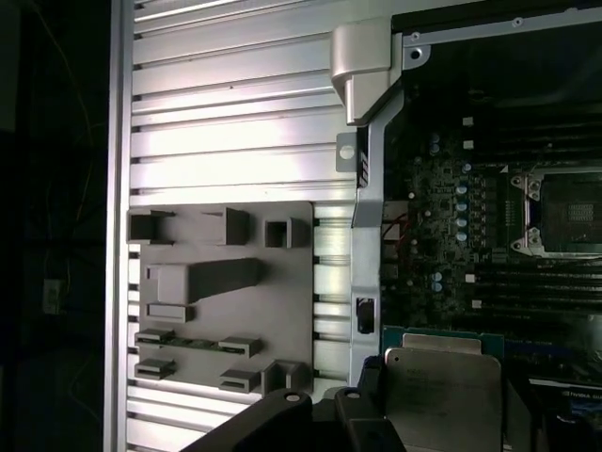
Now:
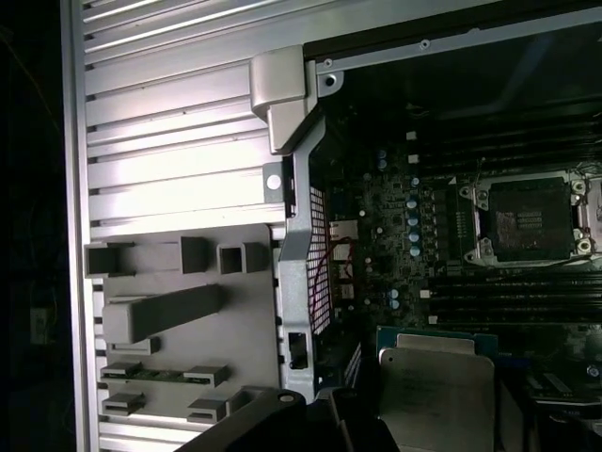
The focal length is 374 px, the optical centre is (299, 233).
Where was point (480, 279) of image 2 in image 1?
[525, 267]
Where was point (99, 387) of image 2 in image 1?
[129, 352]
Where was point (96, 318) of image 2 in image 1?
[130, 285]
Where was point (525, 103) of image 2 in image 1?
[587, 95]
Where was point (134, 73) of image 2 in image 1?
[184, 45]
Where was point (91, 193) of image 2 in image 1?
[132, 161]
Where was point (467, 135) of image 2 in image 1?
[523, 124]
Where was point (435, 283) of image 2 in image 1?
[479, 269]
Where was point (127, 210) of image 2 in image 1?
[168, 180]
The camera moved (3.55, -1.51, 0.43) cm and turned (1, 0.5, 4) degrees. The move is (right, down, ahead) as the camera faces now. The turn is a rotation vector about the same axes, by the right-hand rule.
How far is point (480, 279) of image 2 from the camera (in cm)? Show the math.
In image 1: (525, 267)
Lens distortion: small
Corrected for the turn = (525, 267) rotated by (-1, -0.5, -4) degrees = (523, 258)
Shift in x = 523 - 480 = 43 px
Pixels from centre = 523 - 299 = 224 px
Depth = (focal length · move right - pixels from centre · move ahead) / shift = (374 · 3.55 - 224 · 0.43) / 43 = (1327.7 - 96.32) / 43 = 1231.38 / 43 = 28.6 cm
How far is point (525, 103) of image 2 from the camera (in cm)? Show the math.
In image 1: (587, 95)
Lens distortion: small
Corrected for the turn = (587, 95) rotated by (-1, -0.5, -4) degrees = (570, 84)
Shift in x = 570 - 525 = 45 px
Pixels from centre = 570 - 299 = 271 px
Depth = (focal length · move right - pixels from centre · move ahead) / shift = (374 · 3.55 - 271 · 0.43) / 45 = (1327.7 - 116.53) / 45 = 1211.17 / 45 = 26.9 cm
